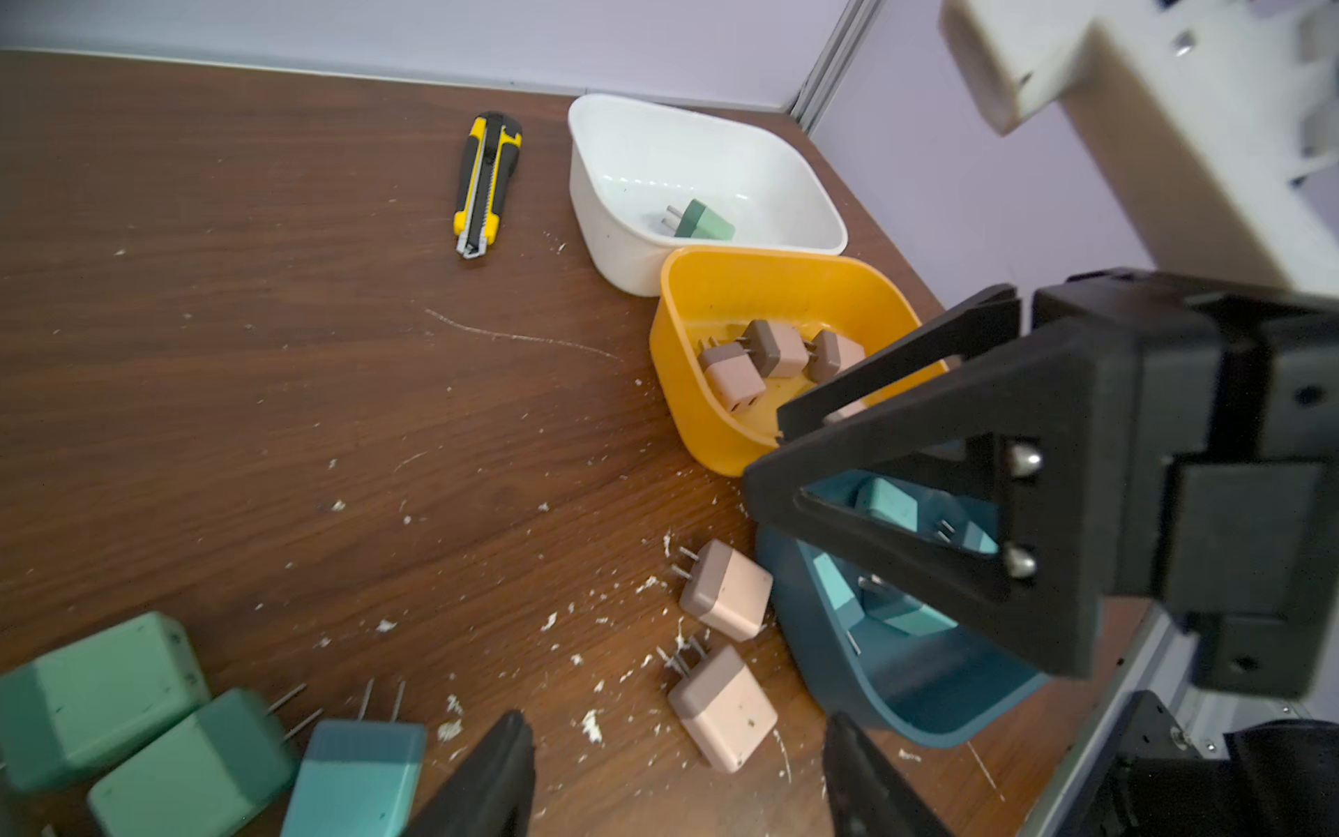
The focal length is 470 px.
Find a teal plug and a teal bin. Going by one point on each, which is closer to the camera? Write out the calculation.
Teal plug: at (356, 789), depth ~ 18.3 cm
Teal bin: at (927, 687), depth ~ 31.1 cm
Comparison: 18.3 < 31.1
Answer: teal plug
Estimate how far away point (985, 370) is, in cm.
9.4
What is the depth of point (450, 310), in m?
0.33
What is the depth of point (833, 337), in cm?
41.7
